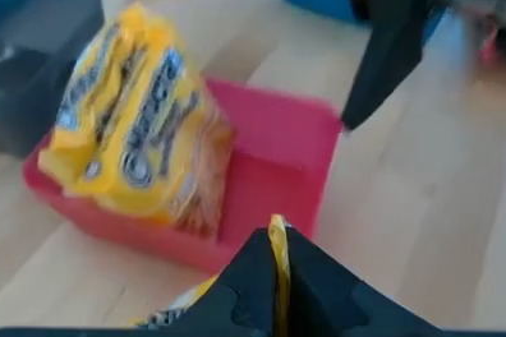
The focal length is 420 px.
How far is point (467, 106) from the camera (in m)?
0.376
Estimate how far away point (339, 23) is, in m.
0.449
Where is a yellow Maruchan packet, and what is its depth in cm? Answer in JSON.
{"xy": [134, 155], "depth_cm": 23.3}
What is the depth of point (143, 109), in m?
0.245
